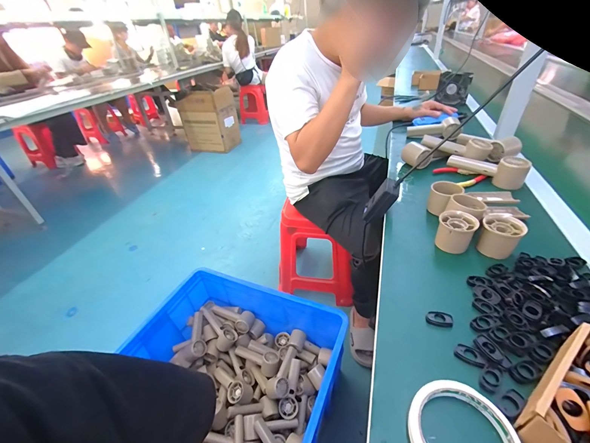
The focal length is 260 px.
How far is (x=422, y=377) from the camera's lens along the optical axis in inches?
12.07

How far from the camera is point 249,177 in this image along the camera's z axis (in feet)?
6.912

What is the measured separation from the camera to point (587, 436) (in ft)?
0.770

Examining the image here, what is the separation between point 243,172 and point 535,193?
189.6cm

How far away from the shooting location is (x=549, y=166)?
1628 millimetres

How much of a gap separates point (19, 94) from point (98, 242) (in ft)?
4.504

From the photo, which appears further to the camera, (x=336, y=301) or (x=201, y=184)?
(x=201, y=184)

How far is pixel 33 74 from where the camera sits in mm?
1973

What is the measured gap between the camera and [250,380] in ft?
2.842

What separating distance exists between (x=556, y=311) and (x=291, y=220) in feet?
2.595

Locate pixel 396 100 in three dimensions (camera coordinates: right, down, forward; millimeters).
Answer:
(464, -558, 1217)

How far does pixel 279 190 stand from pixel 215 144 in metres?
0.946

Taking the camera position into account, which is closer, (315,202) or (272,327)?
(315,202)

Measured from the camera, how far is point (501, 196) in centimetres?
51.5

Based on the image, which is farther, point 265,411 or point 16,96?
point 16,96

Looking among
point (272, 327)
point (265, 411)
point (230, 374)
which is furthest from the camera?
point (272, 327)

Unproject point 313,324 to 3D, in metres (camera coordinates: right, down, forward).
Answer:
(0.064, 0.365, 0.942)

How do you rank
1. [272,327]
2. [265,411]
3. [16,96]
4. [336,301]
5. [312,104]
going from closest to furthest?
1. [312,104]
2. [265,411]
3. [272,327]
4. [336,301]
5. [16,96]

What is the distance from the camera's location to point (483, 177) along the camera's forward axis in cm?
62.0

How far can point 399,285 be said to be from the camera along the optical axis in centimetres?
40.7

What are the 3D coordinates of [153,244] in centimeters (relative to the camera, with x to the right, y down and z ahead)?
(-84.3, 13.7, 157.3)

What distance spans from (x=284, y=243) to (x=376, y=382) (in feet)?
2.668

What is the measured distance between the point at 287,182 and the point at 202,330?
23.86 inches
